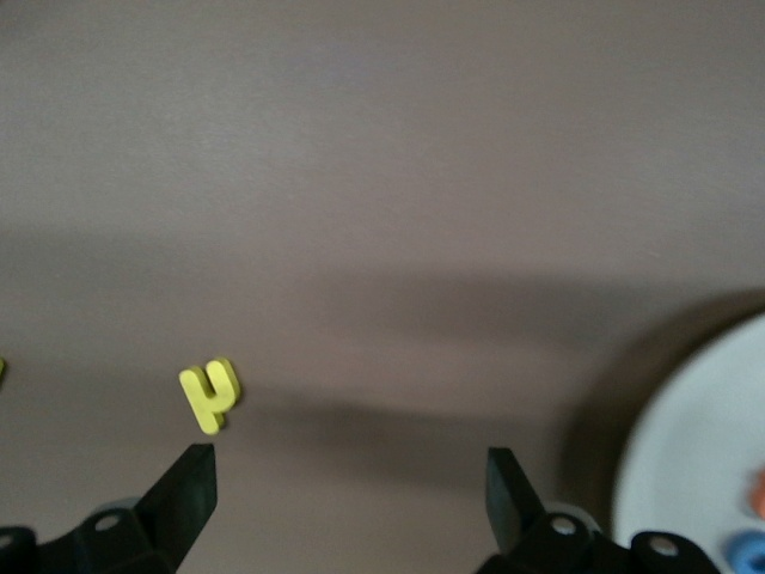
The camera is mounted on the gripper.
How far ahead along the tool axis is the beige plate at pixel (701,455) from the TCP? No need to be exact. about 5 cm
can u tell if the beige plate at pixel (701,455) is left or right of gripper right
